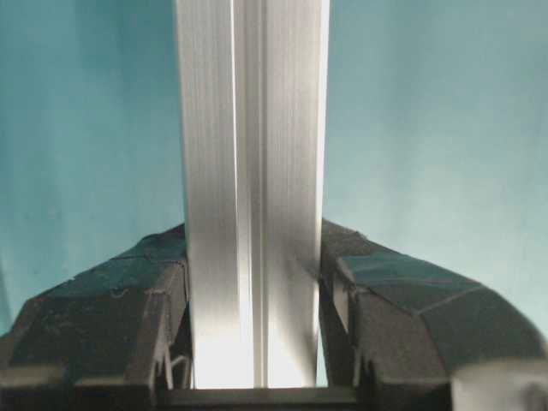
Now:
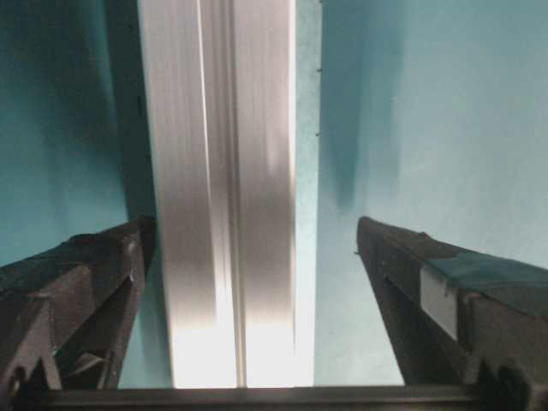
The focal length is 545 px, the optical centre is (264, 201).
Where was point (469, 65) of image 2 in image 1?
[394, 38]
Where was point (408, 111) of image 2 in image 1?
[363, 60]
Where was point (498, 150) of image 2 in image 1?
[409, 83]
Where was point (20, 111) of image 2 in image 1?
[163, 51]
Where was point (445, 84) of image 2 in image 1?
[381, 47]
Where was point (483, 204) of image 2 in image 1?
[401, 113]
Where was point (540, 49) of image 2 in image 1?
[430, 31]
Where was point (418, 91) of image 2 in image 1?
[367, 50]
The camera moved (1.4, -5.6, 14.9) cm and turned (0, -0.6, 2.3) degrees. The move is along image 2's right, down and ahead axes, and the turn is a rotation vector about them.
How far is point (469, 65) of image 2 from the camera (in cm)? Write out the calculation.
Match in image 1: (394, 38)
Lens distortion: small
With the camera's turn undone = (394, 38) rotated by (0, 0.6, -2.3) degrees = (393, 32)
Parallax in x = 393 - 469 = -76 px
Pixels from centre = 393 - 264 = 129 px
Depth = (focal length * move right - pixels from centre * move ahead) / parallax = (545 * 1.4 - 129 * 14.9) / (-76) = (763 - 1922.1) / (-76) = -1159.1 / (-76) = 15.3 cm
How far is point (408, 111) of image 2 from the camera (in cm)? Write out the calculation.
Match in image 1: (363, 60)
Lens distortion: small
With the camera's turn undone = (363, 60) rotated by (0, 0.6, -2.3) degrees = (363, 56)
Parallax in y = 56 - 111 = -55 px
Pixels from centre = 56 - 201 = -145 px
Depth = (focal length * move down - pixels from centre * move ahead) / parallax = (545 * (-5.6) - (-145) * 14.9) / (-55) = (-3052 - (-2160.5)) / (-55) = -891.5 / (-55) = 16.2 cm
